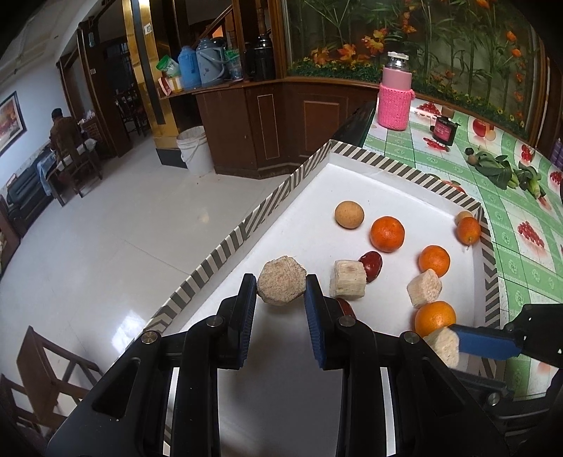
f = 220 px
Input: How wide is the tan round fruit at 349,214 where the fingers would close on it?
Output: 2.9 cm
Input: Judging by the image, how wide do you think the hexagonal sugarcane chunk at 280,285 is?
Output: 2.8 cm
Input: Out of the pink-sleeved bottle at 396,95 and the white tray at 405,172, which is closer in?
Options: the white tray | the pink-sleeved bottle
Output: the white tray
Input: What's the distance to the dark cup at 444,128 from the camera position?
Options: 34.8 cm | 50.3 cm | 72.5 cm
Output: 34.8 cm
